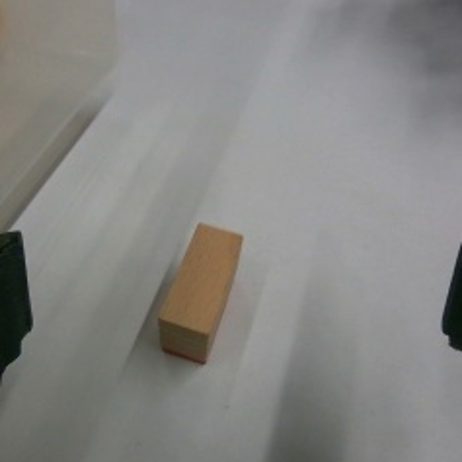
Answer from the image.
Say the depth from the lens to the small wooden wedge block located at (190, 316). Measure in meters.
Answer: ~0.116 m.
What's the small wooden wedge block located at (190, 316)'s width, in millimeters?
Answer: ~15 mm.
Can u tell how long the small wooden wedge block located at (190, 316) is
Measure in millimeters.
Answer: ~40 mm.
